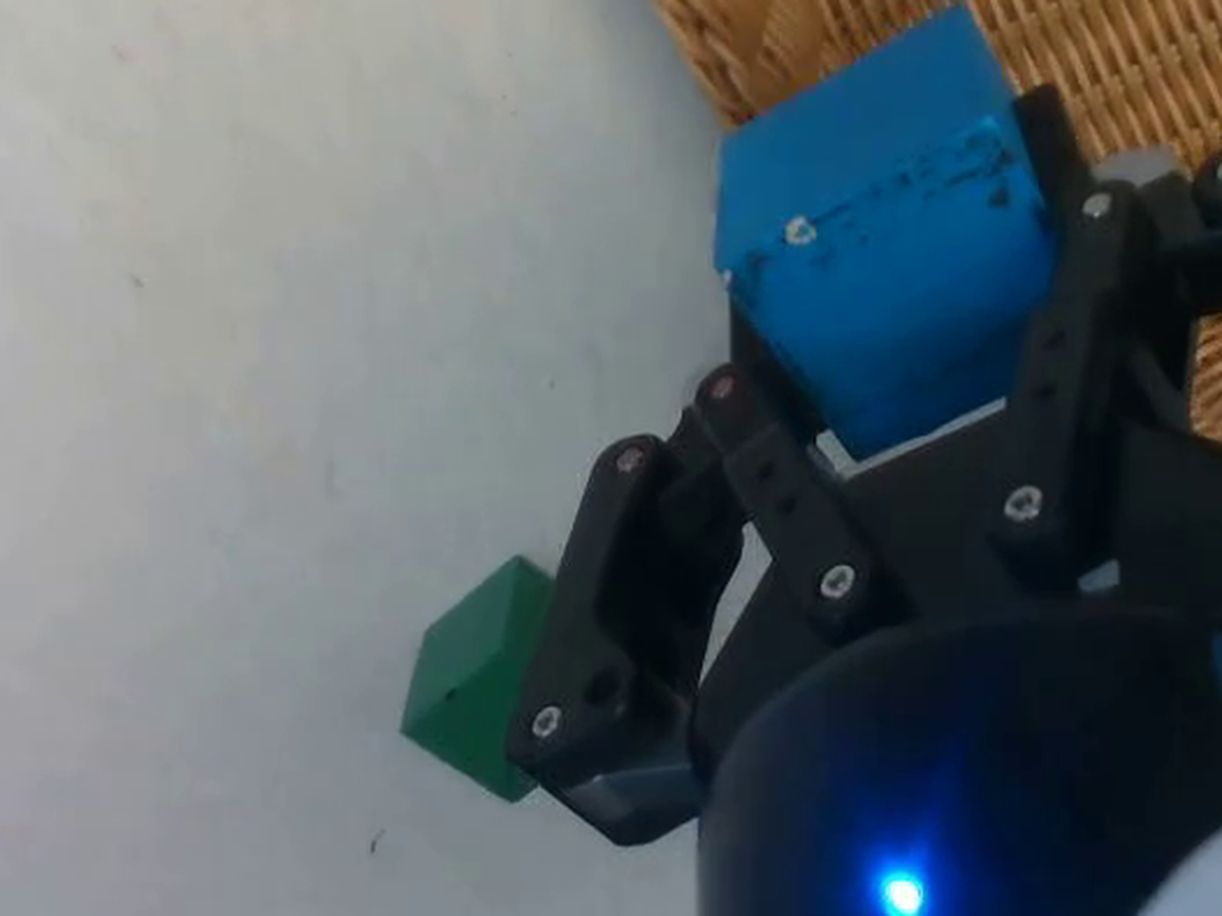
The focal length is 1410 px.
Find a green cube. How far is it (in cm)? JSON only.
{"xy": [476, 652], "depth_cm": 45.4}
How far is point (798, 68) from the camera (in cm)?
35.4
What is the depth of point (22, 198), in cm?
40.9
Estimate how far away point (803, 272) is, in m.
0.189
